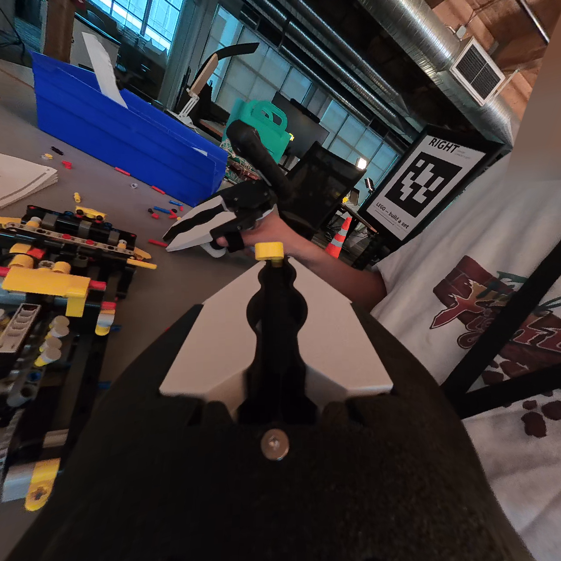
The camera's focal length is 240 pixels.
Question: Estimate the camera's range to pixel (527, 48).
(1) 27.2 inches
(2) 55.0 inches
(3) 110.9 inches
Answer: 3

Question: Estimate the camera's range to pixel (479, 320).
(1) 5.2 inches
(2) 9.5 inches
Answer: 2

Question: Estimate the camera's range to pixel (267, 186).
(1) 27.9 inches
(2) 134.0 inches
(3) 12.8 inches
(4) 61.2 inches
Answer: 3

